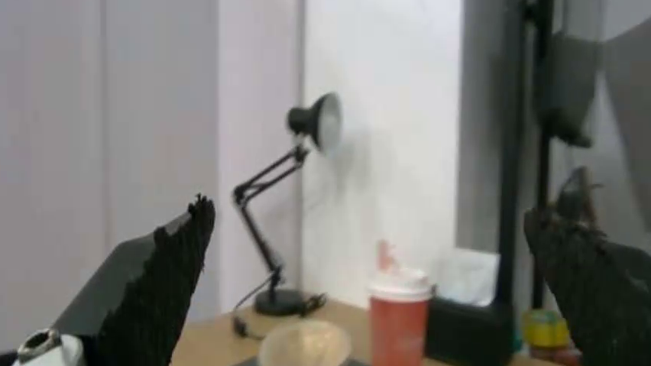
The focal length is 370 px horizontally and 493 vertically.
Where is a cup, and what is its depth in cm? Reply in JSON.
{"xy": [397, 362], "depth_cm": 47.2}
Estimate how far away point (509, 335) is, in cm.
74.9
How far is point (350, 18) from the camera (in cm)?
110.3
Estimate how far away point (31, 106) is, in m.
0.965
